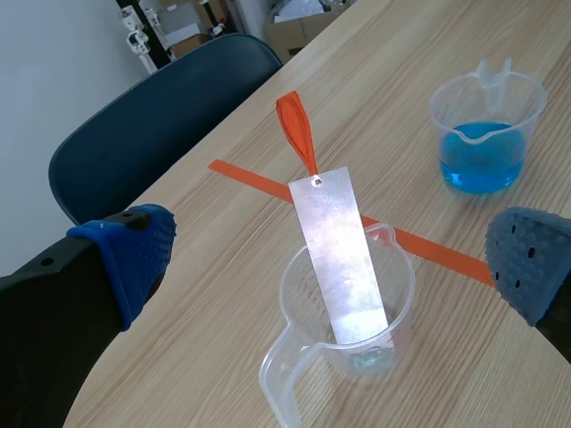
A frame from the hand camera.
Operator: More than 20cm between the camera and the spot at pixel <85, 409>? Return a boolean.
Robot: true
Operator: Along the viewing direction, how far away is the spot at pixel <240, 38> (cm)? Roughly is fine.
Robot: about 70cm
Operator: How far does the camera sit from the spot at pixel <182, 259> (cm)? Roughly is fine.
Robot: about 46cm
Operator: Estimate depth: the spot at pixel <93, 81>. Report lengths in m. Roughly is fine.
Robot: about 1.48m
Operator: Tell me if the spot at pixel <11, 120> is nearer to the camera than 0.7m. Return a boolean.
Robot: false
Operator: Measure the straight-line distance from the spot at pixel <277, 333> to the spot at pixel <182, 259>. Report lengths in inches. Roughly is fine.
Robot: about 6in
